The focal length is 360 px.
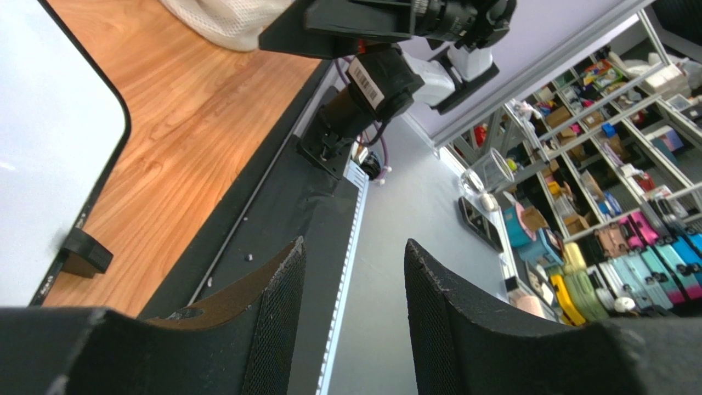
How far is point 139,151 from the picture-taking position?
28.3 centimetres

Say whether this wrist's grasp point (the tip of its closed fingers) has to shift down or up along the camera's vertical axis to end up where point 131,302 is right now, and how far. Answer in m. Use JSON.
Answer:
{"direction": "down", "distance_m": 0.046}

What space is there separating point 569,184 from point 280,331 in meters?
4.342

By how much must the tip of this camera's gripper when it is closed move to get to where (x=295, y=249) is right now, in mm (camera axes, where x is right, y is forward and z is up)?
(-21, -20, 1)

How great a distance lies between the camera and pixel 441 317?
80 mm

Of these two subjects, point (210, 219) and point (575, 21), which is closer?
point (210, 219)

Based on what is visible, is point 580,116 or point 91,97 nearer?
point 91,97

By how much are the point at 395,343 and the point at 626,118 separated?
13.822 ft

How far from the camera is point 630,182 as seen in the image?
10.819 ft

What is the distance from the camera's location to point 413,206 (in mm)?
587

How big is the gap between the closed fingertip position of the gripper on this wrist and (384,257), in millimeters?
310

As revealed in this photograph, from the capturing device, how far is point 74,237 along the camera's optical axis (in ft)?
0.636

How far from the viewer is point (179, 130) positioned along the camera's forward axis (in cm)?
32.3

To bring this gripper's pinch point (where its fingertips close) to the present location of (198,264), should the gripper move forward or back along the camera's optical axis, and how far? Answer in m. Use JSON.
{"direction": "forward", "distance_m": 0.123}

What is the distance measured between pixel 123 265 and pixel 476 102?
2.410 feet

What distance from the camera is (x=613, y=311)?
9.138 ft

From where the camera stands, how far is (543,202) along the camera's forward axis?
3.713m

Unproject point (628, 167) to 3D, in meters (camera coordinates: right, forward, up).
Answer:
(2.626, 3.396, 0.324)

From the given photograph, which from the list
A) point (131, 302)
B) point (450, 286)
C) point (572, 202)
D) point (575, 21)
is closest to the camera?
point (450, 286)

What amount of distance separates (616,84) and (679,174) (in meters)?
1.148

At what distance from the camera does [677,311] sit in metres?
2.700

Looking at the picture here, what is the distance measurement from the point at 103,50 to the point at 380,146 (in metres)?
0.407

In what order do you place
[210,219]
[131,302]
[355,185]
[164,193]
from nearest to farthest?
1. [131,302]
2. [164,193]
3. [210,219]
4. [355,185]

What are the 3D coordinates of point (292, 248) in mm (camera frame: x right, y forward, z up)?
(-23, 129, -17)

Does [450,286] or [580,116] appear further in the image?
[580,116]

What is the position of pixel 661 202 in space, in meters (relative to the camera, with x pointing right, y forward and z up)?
(2.624, 3.026, -0.013)

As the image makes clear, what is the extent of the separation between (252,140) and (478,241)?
0.513m
